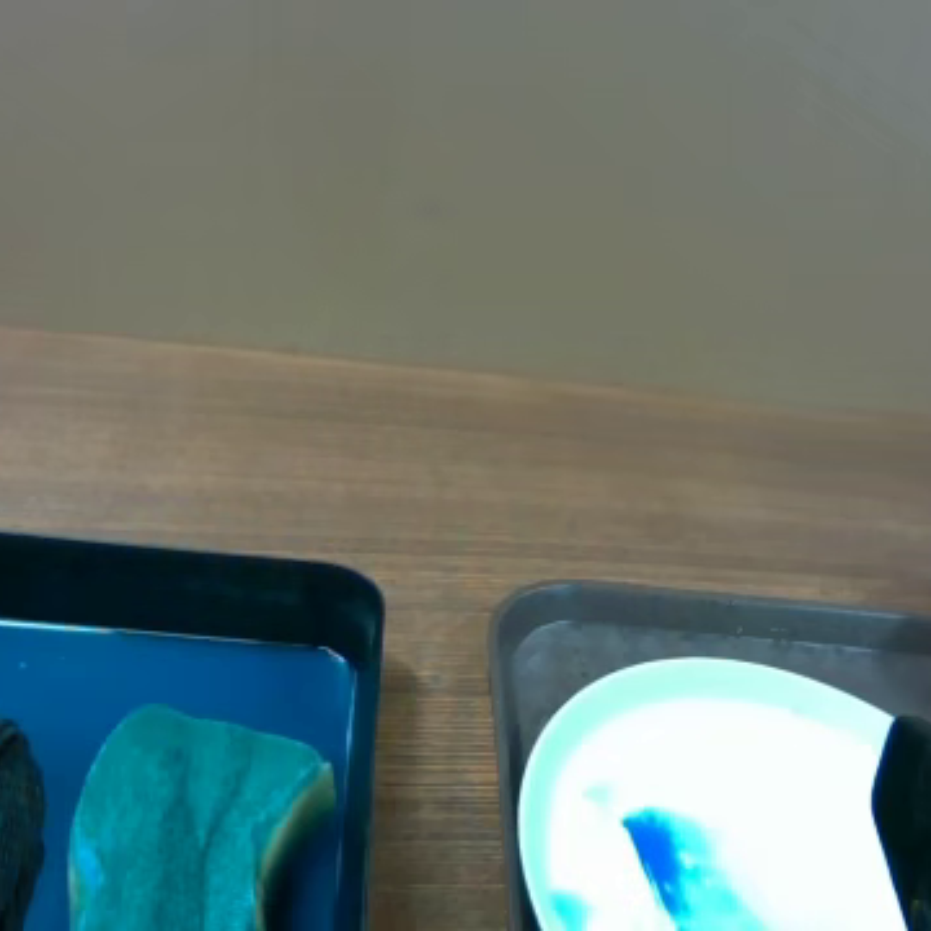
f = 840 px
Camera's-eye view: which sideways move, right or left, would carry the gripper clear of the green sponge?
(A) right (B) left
A
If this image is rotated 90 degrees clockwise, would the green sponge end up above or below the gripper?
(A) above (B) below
A
